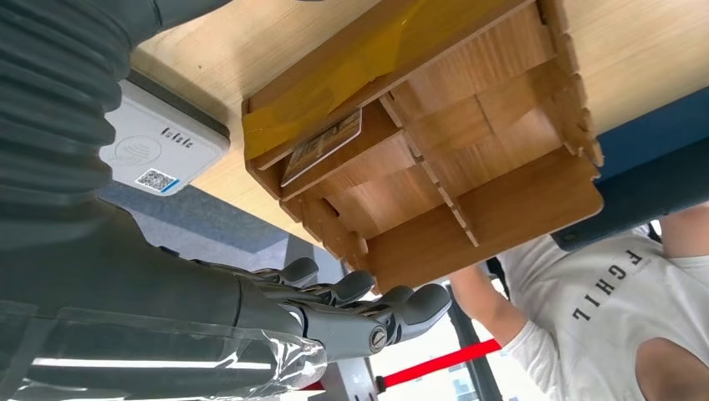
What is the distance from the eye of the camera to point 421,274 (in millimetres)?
300
